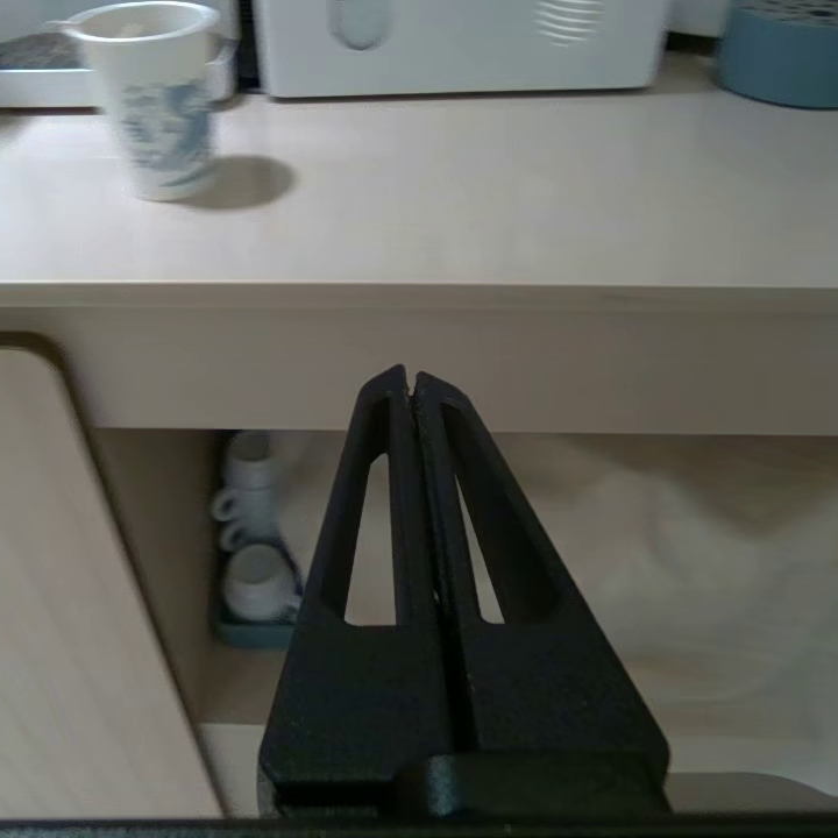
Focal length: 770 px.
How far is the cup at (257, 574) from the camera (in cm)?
75.0
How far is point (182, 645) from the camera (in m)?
0.656
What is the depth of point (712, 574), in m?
0.664
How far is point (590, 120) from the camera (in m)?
0.514
